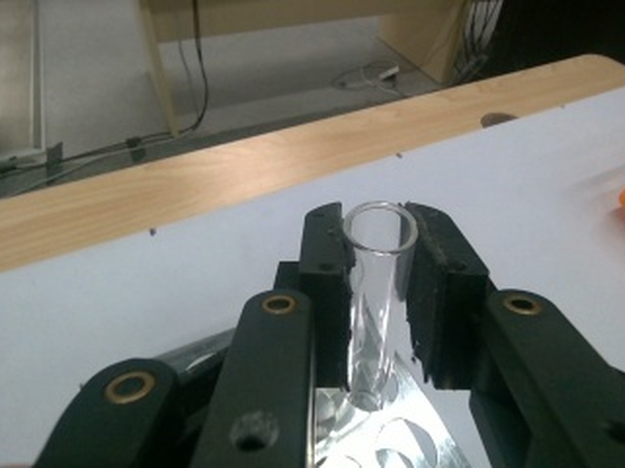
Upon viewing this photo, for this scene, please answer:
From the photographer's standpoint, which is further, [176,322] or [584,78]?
[584,78]

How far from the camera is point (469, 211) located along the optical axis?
0.994 feet

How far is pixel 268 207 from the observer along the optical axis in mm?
302

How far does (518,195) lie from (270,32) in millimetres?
2106

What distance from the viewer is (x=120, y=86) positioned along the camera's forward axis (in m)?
1.794

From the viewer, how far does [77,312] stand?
0.786 ft

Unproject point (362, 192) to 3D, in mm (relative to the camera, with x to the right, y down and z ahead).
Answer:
(37, -31, 315)

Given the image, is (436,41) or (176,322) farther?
(436,41)

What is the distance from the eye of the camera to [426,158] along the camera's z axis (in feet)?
1.132

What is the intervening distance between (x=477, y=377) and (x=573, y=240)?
0.256m

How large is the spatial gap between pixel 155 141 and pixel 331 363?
5.111 feet

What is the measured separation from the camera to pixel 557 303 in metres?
0.249

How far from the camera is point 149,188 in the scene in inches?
13.53

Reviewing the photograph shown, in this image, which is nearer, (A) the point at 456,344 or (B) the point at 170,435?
(B) the point at 170,435

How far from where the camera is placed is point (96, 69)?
1.904 metres

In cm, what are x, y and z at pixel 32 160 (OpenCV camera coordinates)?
(-93.6, -24.5, 143.8)

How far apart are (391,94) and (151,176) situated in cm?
152.3
